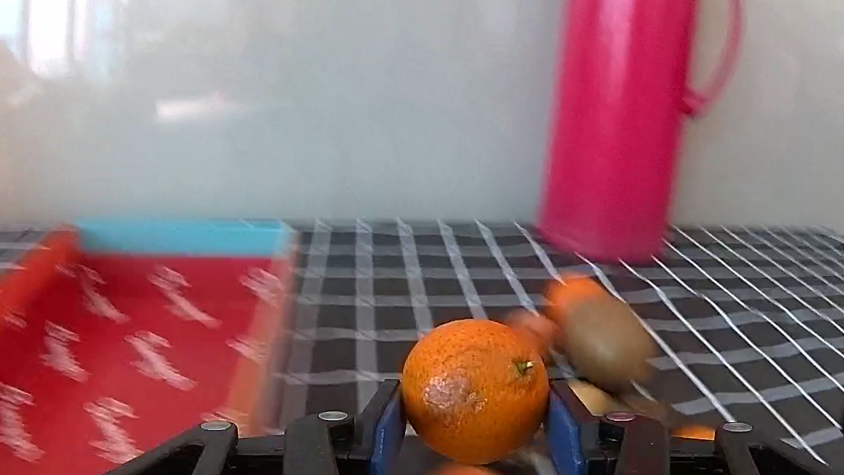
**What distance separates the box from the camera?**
~25.1 centimeters

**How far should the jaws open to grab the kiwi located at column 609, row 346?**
~4.5 centimeters

